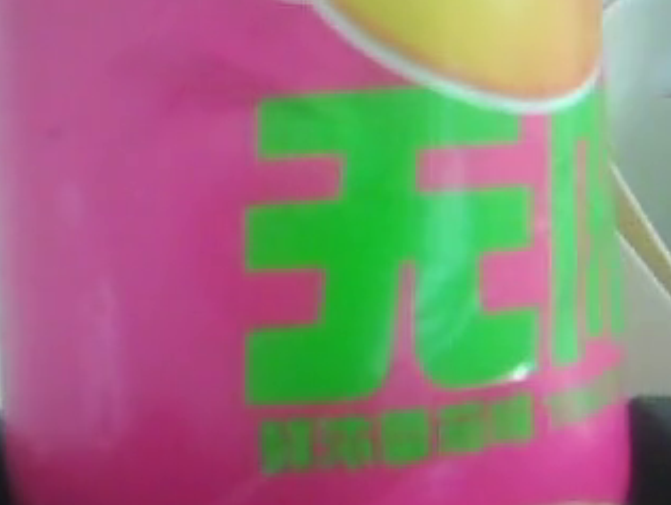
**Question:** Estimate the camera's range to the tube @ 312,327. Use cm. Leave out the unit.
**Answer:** 8.2

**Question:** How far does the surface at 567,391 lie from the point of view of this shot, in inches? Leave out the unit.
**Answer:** 3.6

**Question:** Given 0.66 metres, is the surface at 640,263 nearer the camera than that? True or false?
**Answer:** True.

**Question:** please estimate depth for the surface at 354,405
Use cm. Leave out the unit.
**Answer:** 8.3

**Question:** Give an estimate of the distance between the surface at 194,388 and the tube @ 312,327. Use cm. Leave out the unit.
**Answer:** 1.1

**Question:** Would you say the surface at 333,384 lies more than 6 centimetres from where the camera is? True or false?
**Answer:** True.

